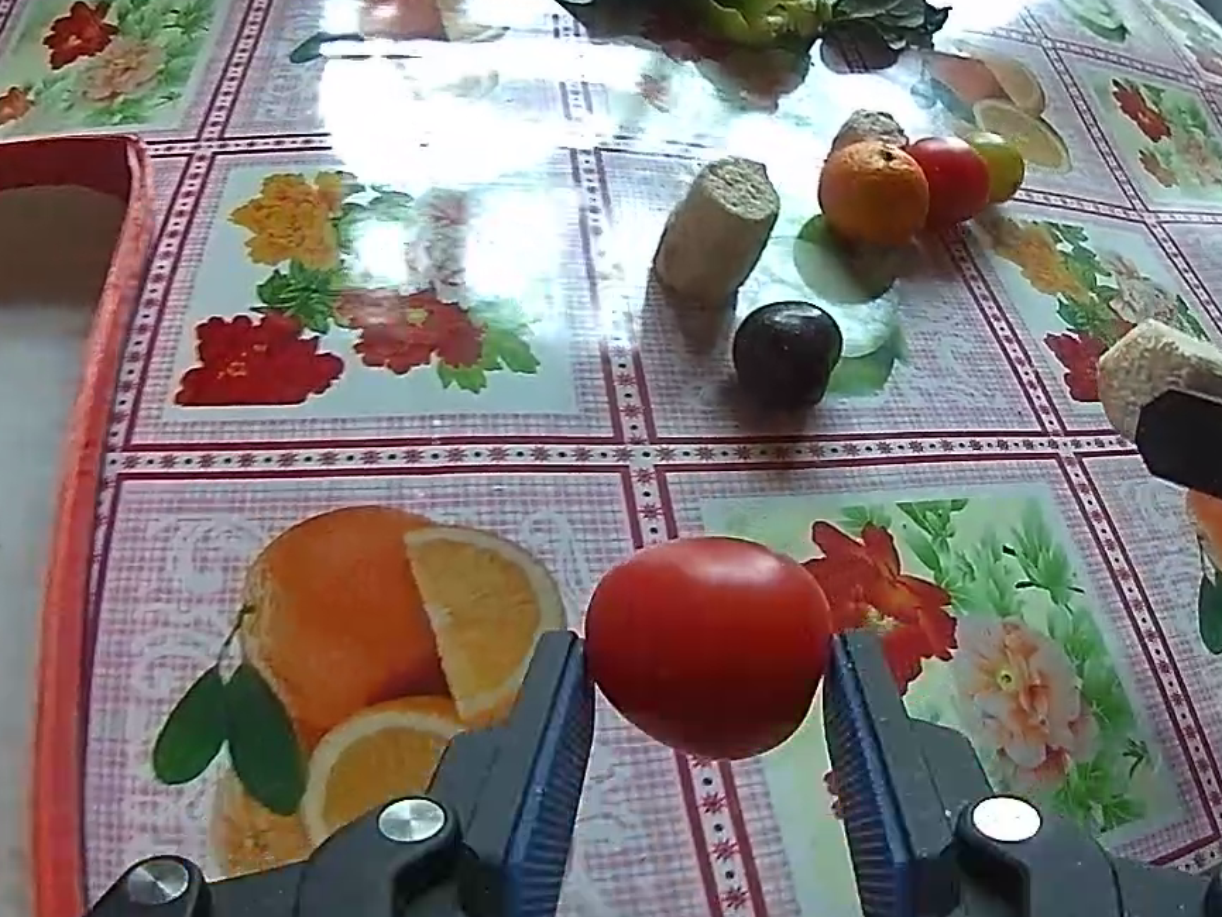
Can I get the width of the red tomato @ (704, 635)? That'd be about 3.2cm.
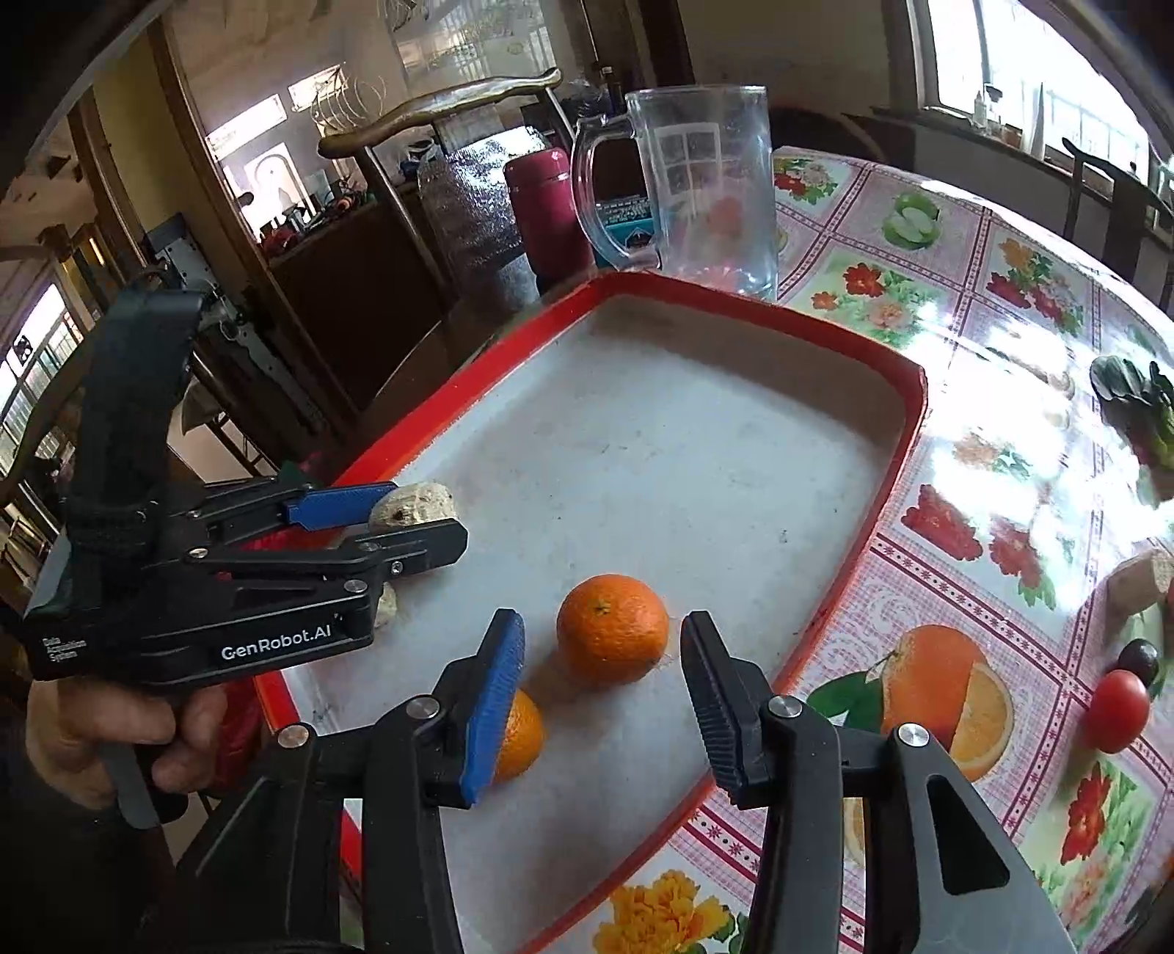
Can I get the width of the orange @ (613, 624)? That'd be about 3.4cm.
